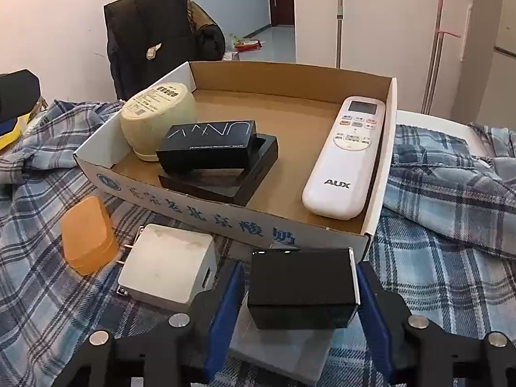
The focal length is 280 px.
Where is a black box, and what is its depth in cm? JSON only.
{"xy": [297, 288], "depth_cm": 10.0}
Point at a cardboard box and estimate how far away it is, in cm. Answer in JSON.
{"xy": [292, 101], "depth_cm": 28.2}
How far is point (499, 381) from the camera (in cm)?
4.5
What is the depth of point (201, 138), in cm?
18.5
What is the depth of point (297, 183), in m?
0.203
